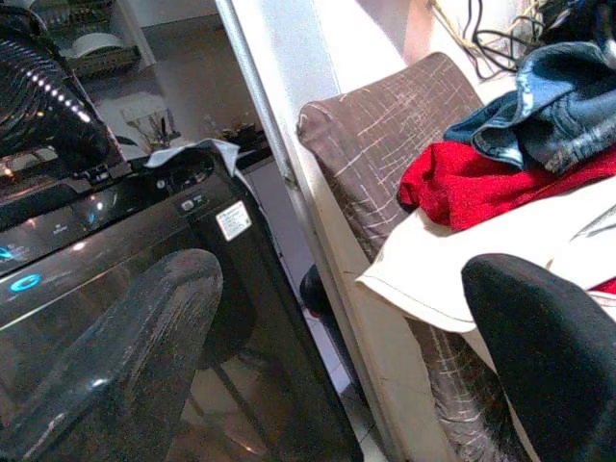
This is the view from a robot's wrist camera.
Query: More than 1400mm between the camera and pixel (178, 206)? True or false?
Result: false
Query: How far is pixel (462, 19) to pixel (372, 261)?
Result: approx. 557mm
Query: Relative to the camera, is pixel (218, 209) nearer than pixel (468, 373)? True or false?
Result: false
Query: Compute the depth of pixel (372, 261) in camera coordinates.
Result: approx. 534mm
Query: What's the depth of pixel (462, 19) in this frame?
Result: approx. 768mm
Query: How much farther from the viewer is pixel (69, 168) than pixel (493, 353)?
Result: approx. 700mm
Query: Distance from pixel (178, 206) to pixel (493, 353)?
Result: approx. 555mm
